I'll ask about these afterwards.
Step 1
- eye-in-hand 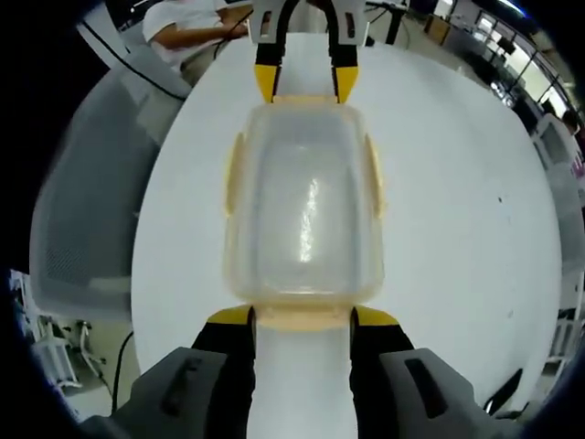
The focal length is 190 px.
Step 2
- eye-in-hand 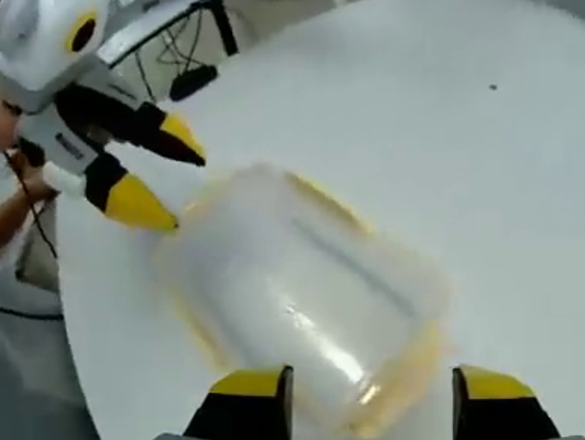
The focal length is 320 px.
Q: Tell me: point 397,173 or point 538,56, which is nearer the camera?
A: Point 397,173
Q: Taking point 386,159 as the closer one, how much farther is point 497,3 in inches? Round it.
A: About 10 inches
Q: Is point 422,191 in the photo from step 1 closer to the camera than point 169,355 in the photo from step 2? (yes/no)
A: Yes
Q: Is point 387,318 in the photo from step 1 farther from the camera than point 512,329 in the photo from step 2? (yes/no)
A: No
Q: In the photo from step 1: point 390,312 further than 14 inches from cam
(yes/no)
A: No
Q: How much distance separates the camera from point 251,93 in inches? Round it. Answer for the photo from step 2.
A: About 18 inches
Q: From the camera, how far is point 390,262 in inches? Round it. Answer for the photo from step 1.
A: About 7 inches
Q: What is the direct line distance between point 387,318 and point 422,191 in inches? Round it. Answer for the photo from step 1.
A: About 7 inches
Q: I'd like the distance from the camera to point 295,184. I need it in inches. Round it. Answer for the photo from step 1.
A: About 8 inches
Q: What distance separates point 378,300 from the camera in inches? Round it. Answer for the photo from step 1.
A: About 7 inches
